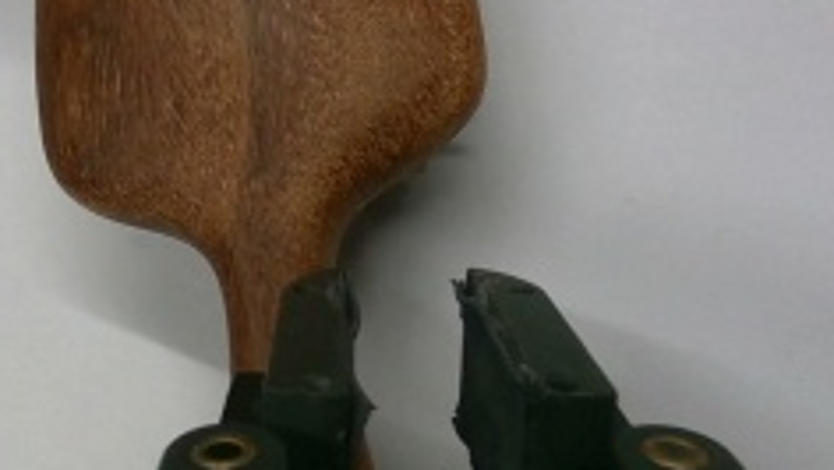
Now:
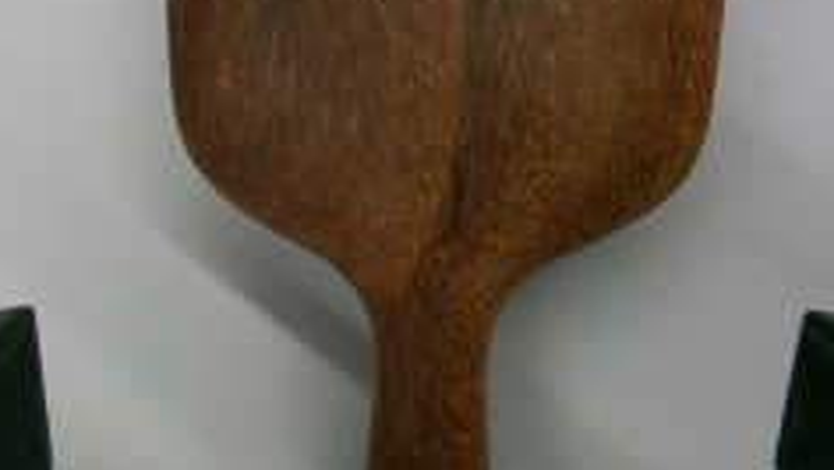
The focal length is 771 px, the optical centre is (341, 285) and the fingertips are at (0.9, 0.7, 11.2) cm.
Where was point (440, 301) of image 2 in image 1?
[263, 229]
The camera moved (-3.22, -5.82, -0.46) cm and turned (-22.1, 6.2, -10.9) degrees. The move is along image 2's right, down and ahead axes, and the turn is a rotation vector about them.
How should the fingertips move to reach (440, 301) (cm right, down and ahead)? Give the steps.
In image 1: (263, 229)
Lens distortion: small
Corrected for the turn = (263, 229) rotated by (22.1, -6.2, 10.9) degrees = (207, -123)
Parallax in y = -123 - 301 = -424 px
Pixels from centre = -123 - 285 = -408 px
Depth = (focal length * move down - pixels from centre * move ahead) / parallax = (771 * (-5.82) - (-408) * (-0.46)) / (-424) = (-4487.22 - 187.68) / (-424) = -4674.9 / (-424) = 11.0 cm
Right of the camera = (x - centre x) * depth / focal length = (440 - 341) * 11.0 / 771 = 1.4 cm
Down from the camera = (y - centre y) * depth / focal length = (301 - 285) * 11.0 / 771 = 0.2 cm
Offset = (right, down, depth) - fingertips = (1.4, 0.2, 11.0) - (0.9, 0.7, 11.2) = (0.5, -0.5, -0.2) cm
Between the fingers? yes
